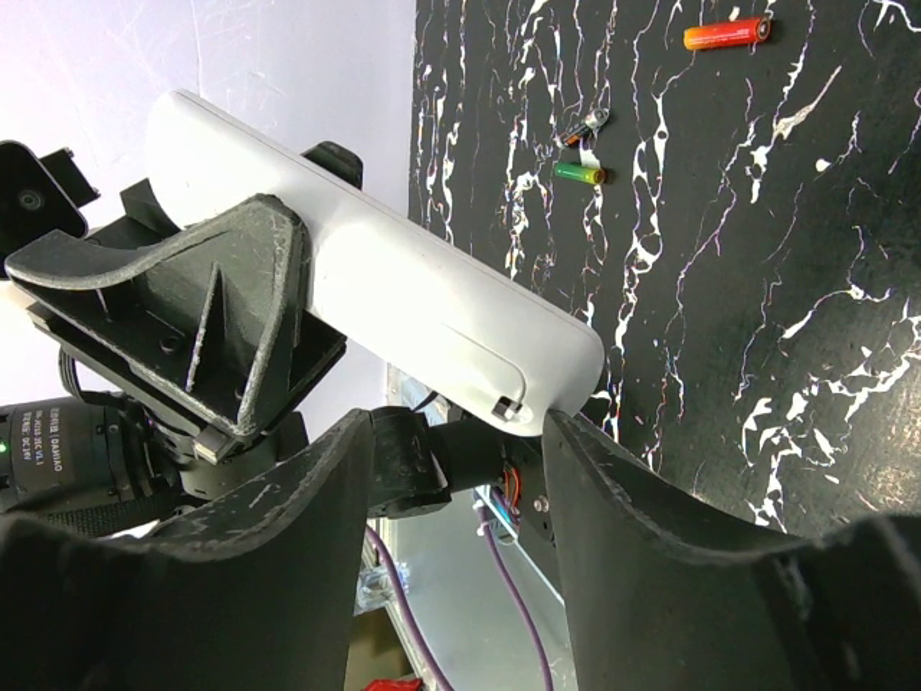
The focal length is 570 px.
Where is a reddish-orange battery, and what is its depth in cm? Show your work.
Location: (746, 32)
Edge pixels: (683, 41), (770, 28)
Apparent size = √((770 - 683)² + (41 - 28)²) = 88 px
Physical size ≈ 4.3 cm
Depth = focal length · physical size / apparent size = 570 · 4.3 / 88 = 27.9 cm
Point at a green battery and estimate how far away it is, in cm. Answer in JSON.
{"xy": [593, 176], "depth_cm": 36.5}
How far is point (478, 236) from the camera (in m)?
0.526
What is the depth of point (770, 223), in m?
0.269
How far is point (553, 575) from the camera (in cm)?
47.4
